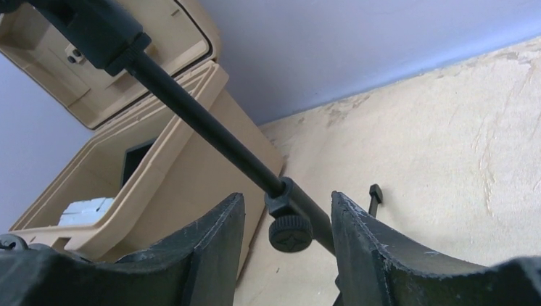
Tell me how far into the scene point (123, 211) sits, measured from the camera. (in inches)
10.6 in.
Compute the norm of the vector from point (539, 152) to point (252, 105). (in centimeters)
46.1 cm.
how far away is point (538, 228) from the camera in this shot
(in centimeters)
21.0 cm.
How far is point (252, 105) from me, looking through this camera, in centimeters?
61.7 cm.
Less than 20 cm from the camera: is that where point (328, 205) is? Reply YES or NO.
NO.
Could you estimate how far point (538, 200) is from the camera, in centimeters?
22.1 cm.
